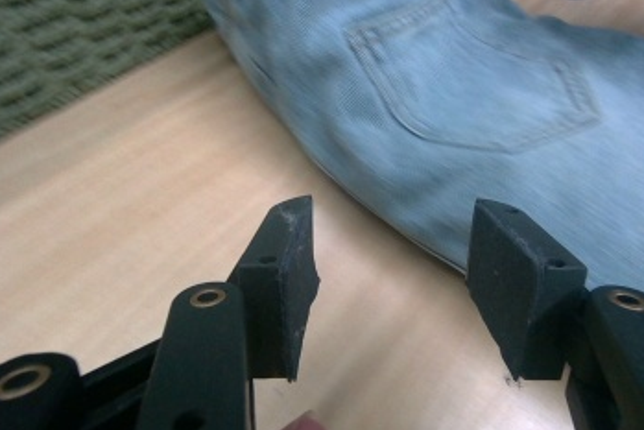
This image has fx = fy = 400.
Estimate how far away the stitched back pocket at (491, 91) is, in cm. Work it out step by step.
Actual span ≈ 10.7 cm
Edge pixels: (349, 34), (582, 128)
Span in the image = √((582 - 349)² + (128 - 34)²) = 251 px
Depth = focal length × actual span / span in the image = 400 × 10.7 / 251 = 17.1 cm
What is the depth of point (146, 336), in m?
0.151
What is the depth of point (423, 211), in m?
0.156
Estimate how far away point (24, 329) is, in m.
0.151
